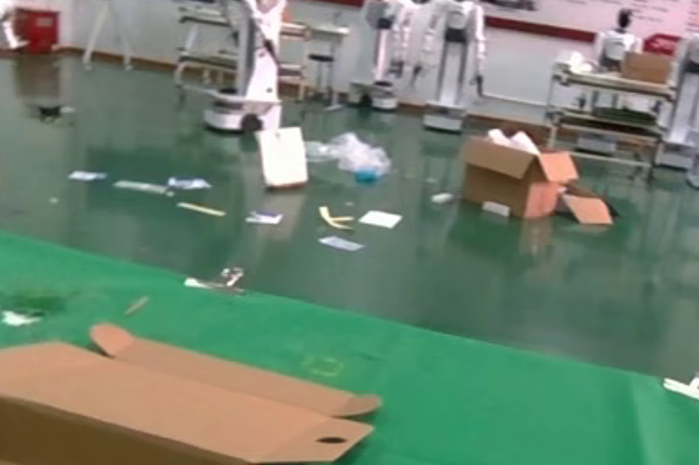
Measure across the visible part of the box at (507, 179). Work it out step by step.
Real span ≈ 61.5 cm
Opposite edges: (465, 172), (560, 188)
Span in the image = √((560 − 465)² + (188 − 172)²) = 96 px
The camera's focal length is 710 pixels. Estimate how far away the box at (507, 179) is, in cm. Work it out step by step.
Distance from the camera = focal length × real span / span in the image = 710 × 61.5 / 96 = 454.8 cm
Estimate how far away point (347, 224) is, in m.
3.909
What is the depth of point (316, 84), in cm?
650.8
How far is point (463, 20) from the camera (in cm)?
589.2
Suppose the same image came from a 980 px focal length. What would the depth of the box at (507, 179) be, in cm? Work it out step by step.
Distance from the camera = focal length × real span / span in the image = 980 × 61.5 / 96 = 627.8 cm
